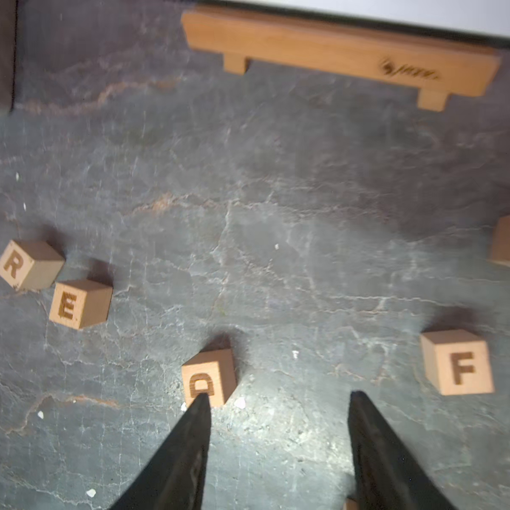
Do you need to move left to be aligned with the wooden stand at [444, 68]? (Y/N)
N
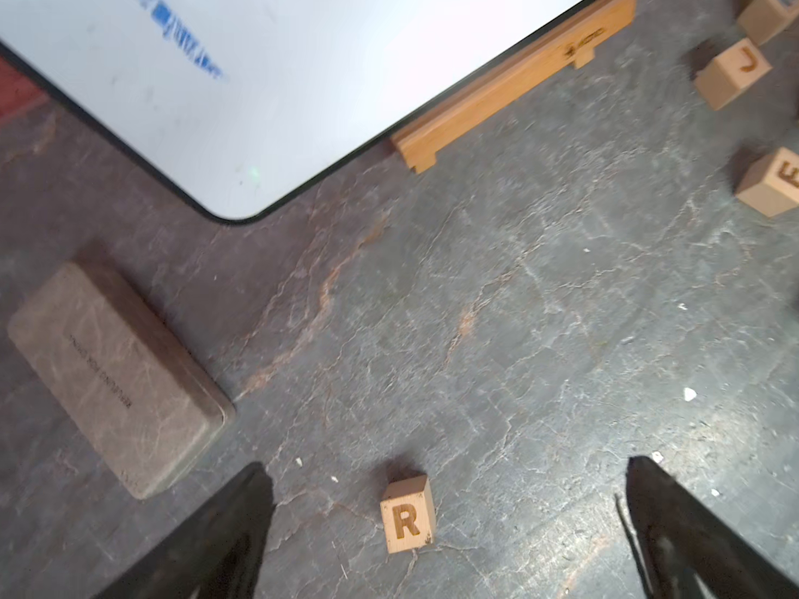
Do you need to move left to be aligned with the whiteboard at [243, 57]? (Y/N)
Y
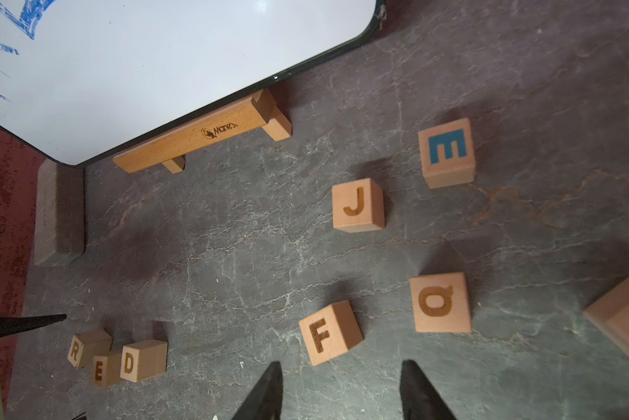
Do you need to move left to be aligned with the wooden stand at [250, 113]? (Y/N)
Y
